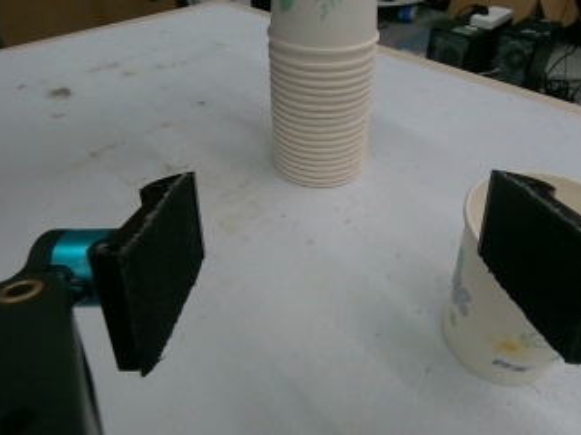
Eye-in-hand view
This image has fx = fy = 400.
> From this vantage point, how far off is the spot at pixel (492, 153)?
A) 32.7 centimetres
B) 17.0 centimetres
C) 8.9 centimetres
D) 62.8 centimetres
A) 32.7 centimetres
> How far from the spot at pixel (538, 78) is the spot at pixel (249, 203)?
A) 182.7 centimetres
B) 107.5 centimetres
A) 182.7 centimetres
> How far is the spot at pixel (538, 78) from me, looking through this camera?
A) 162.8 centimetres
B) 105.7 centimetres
A) 162.8 centimetres
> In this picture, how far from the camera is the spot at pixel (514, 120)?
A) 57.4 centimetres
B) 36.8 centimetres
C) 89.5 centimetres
B) 36.8 centimetres
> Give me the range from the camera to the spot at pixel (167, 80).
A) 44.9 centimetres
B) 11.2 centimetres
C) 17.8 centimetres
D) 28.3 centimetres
A) 44.9 centimetres
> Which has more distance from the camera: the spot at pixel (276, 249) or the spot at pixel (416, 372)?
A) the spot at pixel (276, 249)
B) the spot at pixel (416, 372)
A) the spot at pixel (276, 249)
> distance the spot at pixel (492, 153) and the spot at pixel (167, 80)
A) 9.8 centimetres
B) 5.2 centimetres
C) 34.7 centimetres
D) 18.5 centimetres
C) 34.7 centimetres
